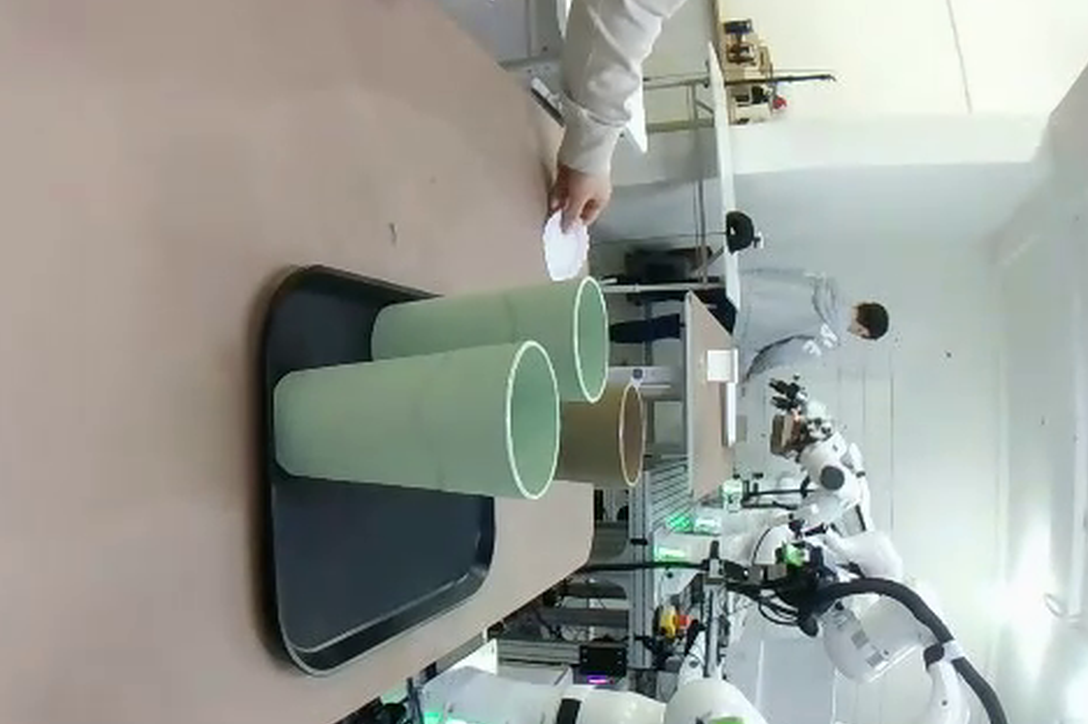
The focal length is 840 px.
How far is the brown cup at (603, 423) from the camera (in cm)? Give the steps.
True span ~ 7.8 cm
Opposite edges: (598, 484), (606, 387)
Apparent span = sqrt((606 - 598)**2 + (484 - 387)**2) = 97 px
Distance = focal length * true span / apparent span = 840 * 7.8 / 97 = 67.5 cm
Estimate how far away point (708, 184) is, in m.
3.269
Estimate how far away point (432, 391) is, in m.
0.441
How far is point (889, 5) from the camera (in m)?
3.042
